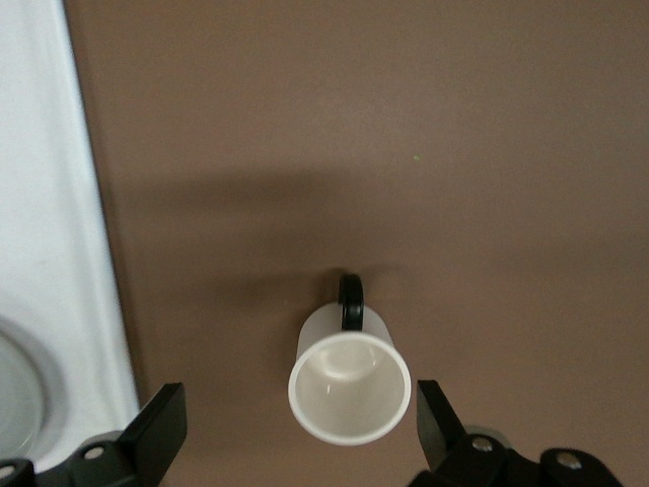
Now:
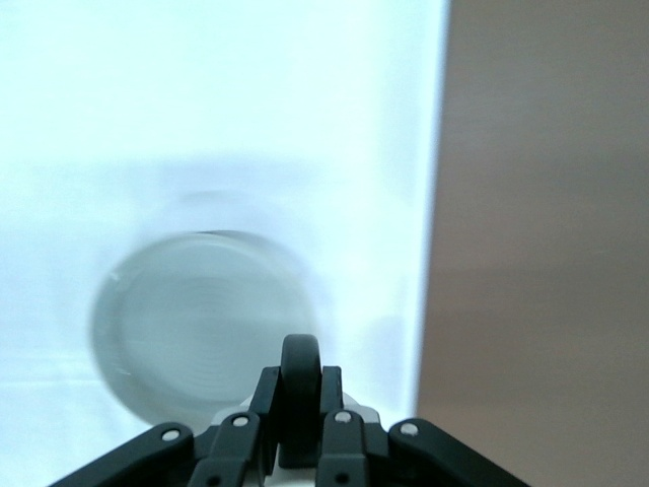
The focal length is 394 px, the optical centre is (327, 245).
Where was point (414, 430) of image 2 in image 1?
on the gripper
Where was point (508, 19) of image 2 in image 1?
[149, 116]
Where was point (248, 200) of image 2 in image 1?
out of view
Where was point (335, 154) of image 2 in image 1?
[34, 236]
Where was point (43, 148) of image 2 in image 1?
out of view
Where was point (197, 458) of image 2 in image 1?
on the gripper
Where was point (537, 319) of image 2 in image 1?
[246, 359]
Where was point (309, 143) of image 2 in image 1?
[11, 229]
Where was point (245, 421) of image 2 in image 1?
on the gripper
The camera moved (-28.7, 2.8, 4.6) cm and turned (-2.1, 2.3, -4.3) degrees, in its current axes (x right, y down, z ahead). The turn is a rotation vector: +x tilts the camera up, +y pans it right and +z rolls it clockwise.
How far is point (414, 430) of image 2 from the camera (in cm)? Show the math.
In image 1: it moves with the camera, so can't triangulate
Depth by eye ~ 10.7 cm
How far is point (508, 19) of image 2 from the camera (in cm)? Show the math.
In image 1: (149, 116)
Lens distortion: small
Without the rotation = (149, 116) rotated by (2.1, -2.3, 4.3) degrees = (138, 83)
Shift in x = 138 - 508 = -370 px
Pixels from centre = 138 - 327 = -189 px
Depth = (focal length * move right - pixels from centre * move ahead) / shift = (394 * (-28.7) - (-189) * 4.6) / (-370) = (-11307.8 - (-869.4)) / (-370) = -10438.4 / (-370) = 28.2 cm
